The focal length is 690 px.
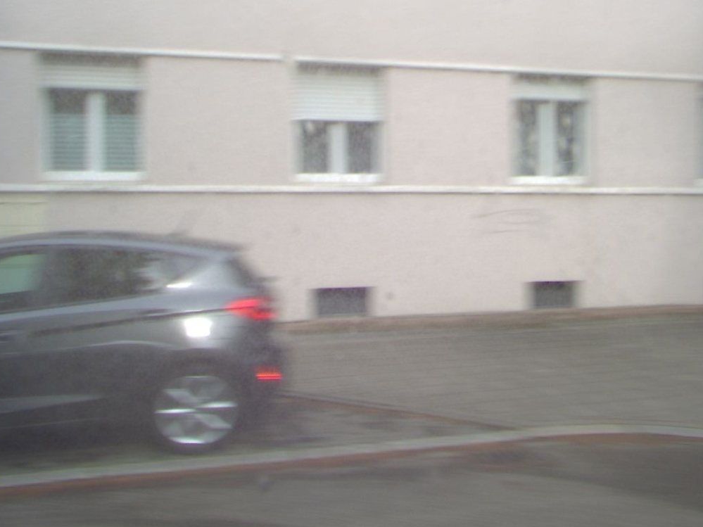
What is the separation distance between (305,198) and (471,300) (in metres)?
2.63

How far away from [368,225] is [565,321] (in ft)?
10.2

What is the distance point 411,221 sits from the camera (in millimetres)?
9161

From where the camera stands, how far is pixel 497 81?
9323 millimetres

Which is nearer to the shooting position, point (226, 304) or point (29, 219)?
point (226, 304)

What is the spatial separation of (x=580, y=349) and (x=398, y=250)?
2.62 metres

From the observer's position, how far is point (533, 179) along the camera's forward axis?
971cm

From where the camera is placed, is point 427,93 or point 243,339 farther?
point 427,93

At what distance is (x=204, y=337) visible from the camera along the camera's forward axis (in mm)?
4630

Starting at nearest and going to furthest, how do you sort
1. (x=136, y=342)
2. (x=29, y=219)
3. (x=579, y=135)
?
(x=136, y=342) → (x=29, y=219) → (x=579, y=135)

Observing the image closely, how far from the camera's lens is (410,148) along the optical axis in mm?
9124

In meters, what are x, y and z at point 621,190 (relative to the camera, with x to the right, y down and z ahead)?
(3.89, -1.01, 9.80)

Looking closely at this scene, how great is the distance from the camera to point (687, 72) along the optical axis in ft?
32.5

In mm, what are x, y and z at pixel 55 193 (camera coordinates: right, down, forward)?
(-3491, -806, 8224)

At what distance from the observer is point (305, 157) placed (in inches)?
366

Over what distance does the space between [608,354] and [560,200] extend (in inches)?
108

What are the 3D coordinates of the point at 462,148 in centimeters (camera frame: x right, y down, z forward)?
(151, -151, 928)

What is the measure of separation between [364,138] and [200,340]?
5.48m

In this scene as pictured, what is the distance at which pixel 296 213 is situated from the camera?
883 centimetres

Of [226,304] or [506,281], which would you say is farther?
[506,281]

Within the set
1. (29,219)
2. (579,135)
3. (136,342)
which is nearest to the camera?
(136,342)

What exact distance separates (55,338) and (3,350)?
300 millimetres

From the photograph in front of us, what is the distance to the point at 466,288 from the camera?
9.37m
